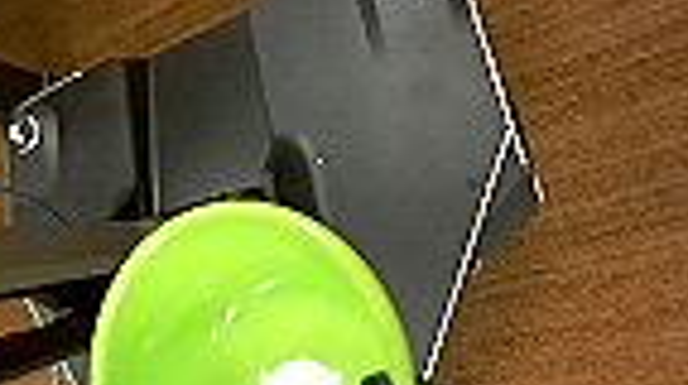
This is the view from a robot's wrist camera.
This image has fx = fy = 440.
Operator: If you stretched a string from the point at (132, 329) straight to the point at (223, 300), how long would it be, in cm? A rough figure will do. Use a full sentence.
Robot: A straight line from the point at (132, 329) to the point at (223, 300) would be 3 centimetres long.
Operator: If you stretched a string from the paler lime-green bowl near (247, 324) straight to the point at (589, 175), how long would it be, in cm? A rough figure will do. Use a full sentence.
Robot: A straight line from the paler lime-green bowl near (247, 324) to the point at (589, 175) would be 60 centimetres long.
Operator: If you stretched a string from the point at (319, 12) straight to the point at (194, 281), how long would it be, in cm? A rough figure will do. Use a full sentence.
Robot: A straight line from the point at (319, 12) to the point at (194, 281) would be 38 centimetres long.
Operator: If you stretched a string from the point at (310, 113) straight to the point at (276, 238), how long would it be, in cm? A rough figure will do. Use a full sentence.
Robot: A straight line from the point at (310, 113) to the point at (276, 238) would be 31 centimetres long.
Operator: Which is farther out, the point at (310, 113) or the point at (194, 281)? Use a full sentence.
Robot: Of the pair the point at (310, 113) and the point at (194, 281), the one farther out is the point at (310, 113).
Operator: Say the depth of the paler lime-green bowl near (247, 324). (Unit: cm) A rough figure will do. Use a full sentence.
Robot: Looking through the camera, the paler lime-green bowl near (247, 324) is about 17 centimetres away.
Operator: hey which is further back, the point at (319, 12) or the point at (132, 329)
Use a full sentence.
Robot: Looking at the point at (319, 12) and the point at (132, 329), the one further back is the point at (319, 12).
